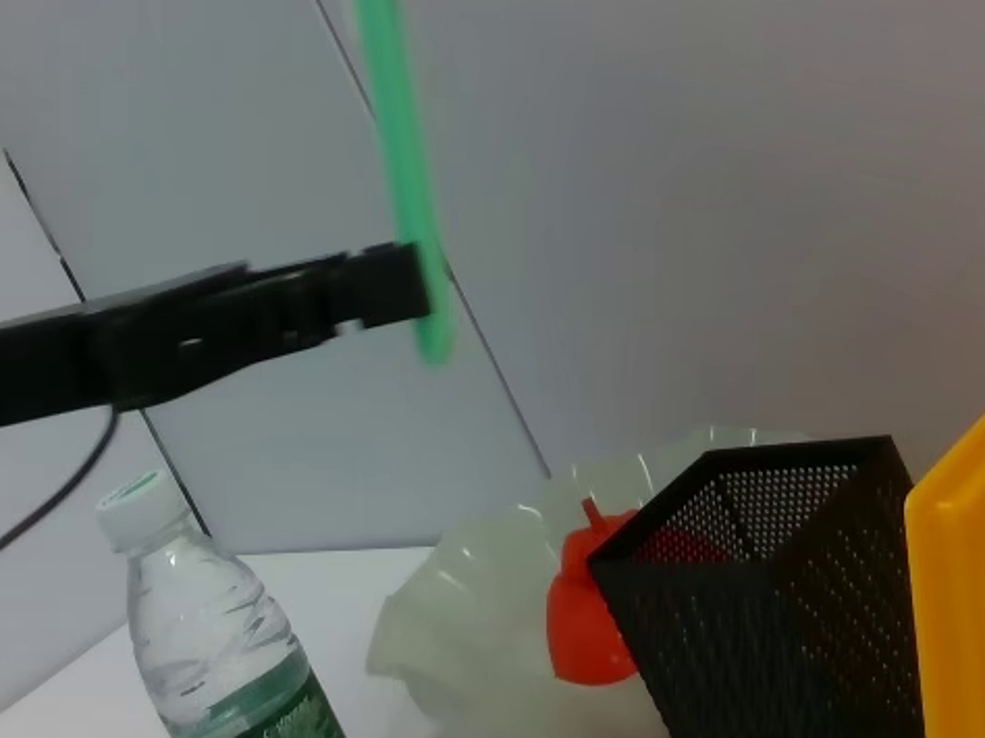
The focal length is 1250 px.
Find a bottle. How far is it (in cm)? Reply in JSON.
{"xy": [223, 662], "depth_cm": 47.4}
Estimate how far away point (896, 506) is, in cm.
37.2
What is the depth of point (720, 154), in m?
0.548
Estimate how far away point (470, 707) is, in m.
0.514
